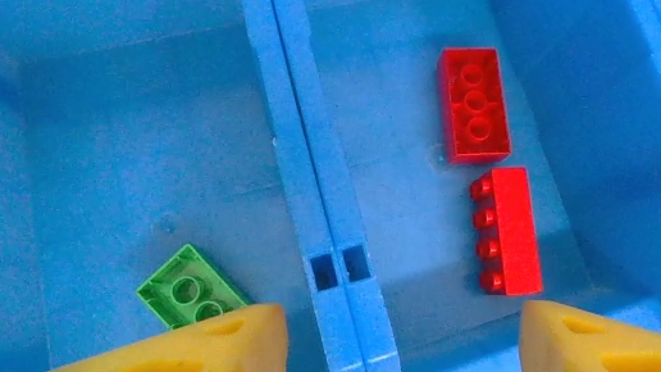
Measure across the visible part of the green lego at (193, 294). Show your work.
True span ≈ 3.3 cm
Edges: (164, 323), (218, 272)
Span in the image = √((218 − 164)² + (323 − 272)²) = 74 px
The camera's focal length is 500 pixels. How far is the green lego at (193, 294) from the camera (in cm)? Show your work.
Depth = focal length × true span / span in the image = 500 × 3.3 / 74 = 22.3 cm
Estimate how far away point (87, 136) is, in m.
0.27
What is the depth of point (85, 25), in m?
0.26
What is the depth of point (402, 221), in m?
0.28
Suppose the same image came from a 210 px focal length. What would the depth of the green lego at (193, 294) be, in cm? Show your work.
Depth = focal length × true span / span in the image = 210 × 3.3 / 74 = 9.4 cm
